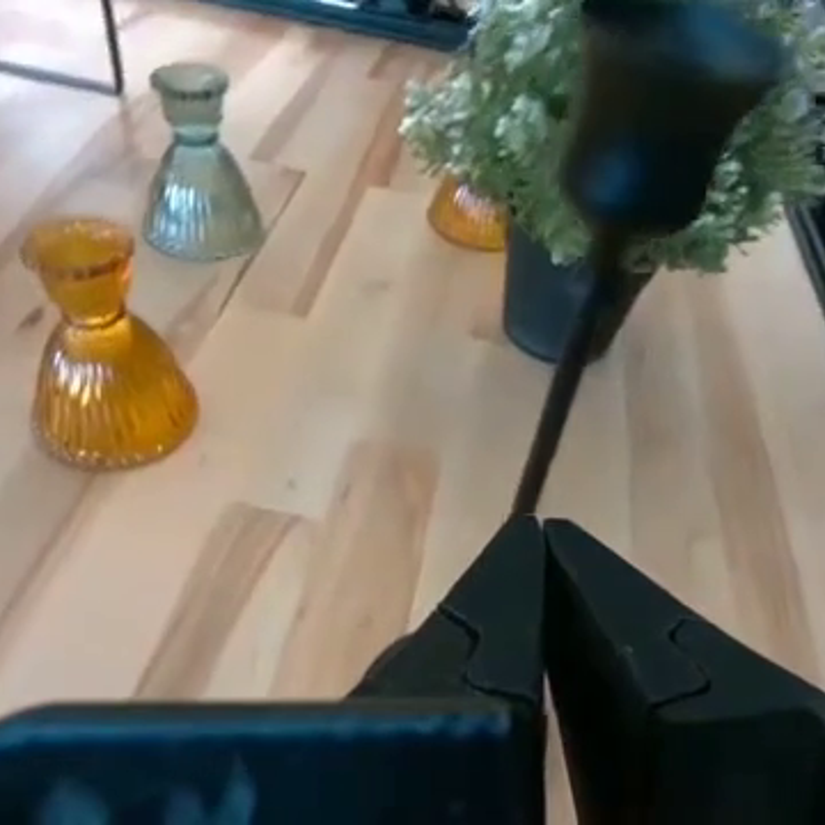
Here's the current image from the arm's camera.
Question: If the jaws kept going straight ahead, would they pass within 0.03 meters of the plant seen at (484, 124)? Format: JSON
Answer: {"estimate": false}

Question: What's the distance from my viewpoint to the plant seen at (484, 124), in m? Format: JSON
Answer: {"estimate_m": 0.300}

